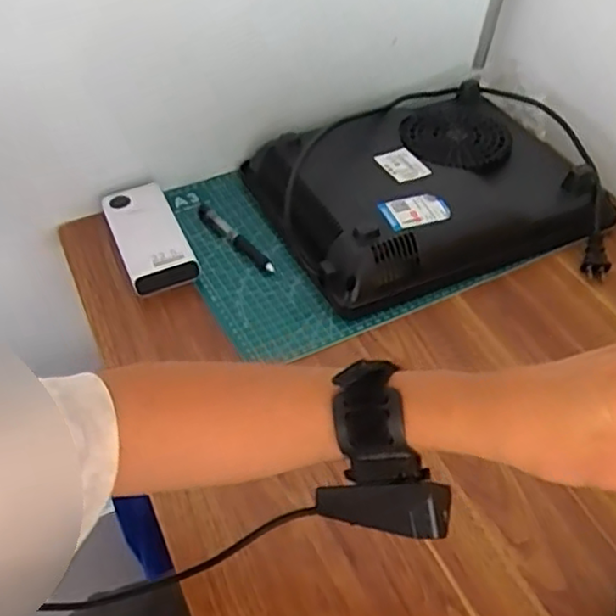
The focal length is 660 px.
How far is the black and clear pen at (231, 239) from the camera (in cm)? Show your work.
Opposite edges: (198, 208), (274, 272)
Actual size parallel to the image plane ≈ 10.9 cm
Size in pixels = √((274 - 198)² + (272 - 208)²) = 99 px
Distance from the camera = focal length × actual size / size in pixels = 660 × 10.9 / 99 = 72.7 cm
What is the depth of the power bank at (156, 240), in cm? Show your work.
Opposite edges: (130, 188), (170, 289)
Actual size parallel to the image plane ≈ 11.6 cm
Size in pixels = √((170 - 130)² + (289 - 188)²) = 109 px
Distance from the camera = focal length × actual size / size in pixels = 660 × 11.6 / 109 = 70.2 cm
